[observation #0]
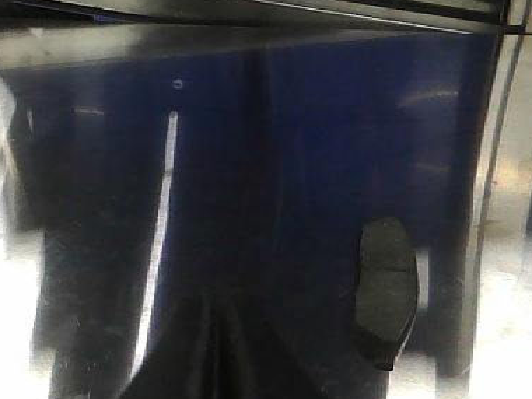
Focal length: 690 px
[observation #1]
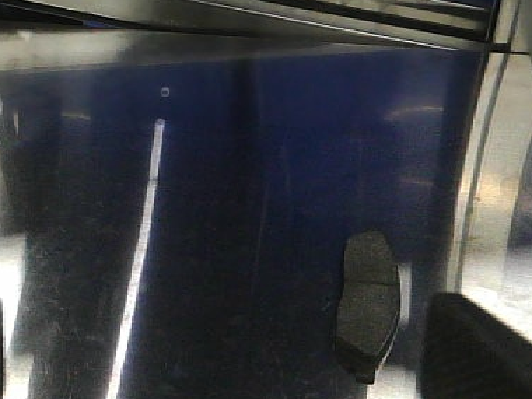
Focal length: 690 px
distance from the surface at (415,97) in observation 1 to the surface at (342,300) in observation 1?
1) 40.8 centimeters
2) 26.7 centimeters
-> 2
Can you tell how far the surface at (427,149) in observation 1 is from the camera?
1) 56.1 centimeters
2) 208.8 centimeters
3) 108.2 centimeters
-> 1
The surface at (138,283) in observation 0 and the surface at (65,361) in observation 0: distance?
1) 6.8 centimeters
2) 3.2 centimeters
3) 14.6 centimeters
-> 1
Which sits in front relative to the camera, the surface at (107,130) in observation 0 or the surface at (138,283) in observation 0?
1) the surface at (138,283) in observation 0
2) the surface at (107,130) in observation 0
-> 1
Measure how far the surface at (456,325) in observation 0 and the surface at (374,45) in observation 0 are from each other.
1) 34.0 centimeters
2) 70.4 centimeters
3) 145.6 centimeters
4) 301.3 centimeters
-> 1
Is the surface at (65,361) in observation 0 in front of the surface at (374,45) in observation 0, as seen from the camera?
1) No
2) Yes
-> 2
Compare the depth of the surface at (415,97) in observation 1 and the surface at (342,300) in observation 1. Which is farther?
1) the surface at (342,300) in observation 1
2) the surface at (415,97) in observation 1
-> 2
